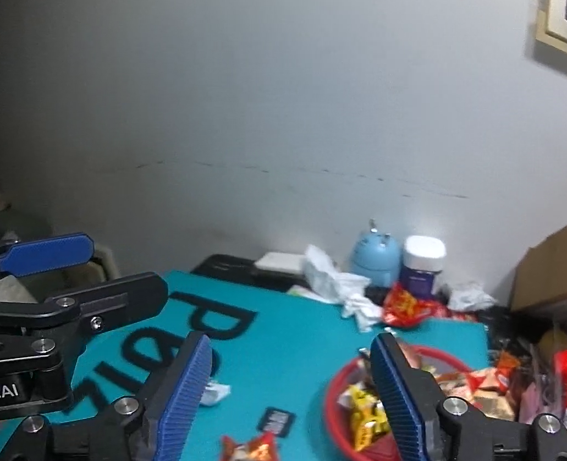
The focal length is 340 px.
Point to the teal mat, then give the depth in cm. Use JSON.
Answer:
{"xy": [299, 357], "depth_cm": 44.3}

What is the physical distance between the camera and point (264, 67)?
1.772 feet

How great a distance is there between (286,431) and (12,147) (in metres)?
1.470

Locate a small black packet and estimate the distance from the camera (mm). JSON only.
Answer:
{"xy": [275, 420], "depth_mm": 353}

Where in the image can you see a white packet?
(215, 392)

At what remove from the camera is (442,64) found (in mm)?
422

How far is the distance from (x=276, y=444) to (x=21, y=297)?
33.07 inches

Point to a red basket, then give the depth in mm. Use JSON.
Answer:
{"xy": [335, 429], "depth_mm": 283}

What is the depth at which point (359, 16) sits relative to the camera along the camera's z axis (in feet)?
1.441

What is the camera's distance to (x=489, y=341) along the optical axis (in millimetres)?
428

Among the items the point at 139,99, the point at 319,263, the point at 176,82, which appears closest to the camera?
the point at 319,263

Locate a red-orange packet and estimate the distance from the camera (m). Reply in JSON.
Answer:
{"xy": [249, 456], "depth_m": 0.282}

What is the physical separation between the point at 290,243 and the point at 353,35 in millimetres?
401

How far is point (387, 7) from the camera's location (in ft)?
1.363

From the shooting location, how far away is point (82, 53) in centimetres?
69.7

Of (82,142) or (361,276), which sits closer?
(361,276)

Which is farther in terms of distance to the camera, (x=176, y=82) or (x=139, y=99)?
(x=139, y=99)

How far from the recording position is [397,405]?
83mm

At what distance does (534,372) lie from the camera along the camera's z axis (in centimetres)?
31.5

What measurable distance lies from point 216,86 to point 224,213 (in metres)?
0.262

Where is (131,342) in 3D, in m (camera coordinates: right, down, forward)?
(-0.240, 0.172, 0.472)

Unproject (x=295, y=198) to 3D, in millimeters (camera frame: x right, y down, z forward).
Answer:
(22, -59, 619)
